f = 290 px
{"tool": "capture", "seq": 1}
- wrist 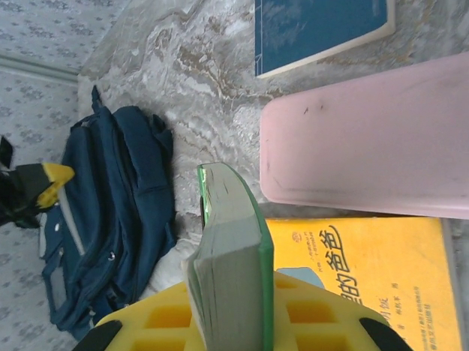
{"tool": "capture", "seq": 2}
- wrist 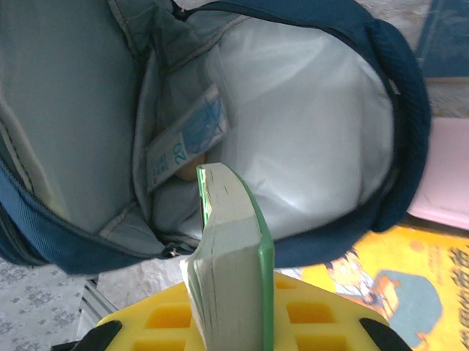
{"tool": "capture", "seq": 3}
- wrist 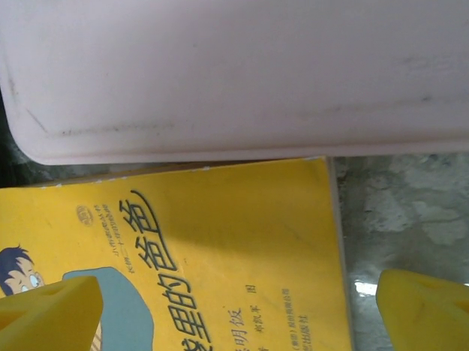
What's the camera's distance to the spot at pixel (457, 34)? 8.0cm
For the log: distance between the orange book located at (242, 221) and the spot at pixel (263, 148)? 2.7cm
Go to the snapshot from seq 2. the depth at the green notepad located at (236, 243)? 5.4cm
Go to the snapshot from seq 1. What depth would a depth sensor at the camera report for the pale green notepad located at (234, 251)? 5.3cm
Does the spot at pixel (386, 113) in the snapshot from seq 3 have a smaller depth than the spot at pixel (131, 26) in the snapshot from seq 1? yes
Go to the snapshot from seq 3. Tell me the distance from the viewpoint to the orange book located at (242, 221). 9.5cm
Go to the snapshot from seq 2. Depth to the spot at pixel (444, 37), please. 27.6cm
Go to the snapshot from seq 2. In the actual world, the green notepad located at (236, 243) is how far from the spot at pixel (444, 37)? 33.3cm
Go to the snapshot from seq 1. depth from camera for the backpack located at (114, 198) 38.6cm
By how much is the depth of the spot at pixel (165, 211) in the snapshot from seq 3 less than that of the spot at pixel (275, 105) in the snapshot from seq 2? 20.7cm
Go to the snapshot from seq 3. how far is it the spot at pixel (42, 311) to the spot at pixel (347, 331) 8.4cm
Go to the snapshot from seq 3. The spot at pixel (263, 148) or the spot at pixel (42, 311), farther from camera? the spot at pixel (263, 148)
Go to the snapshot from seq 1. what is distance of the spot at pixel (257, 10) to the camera 29.4cm
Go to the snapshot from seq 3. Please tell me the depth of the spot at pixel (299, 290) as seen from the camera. 9.3cm
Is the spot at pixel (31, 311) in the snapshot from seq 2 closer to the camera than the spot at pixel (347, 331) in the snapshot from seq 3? no
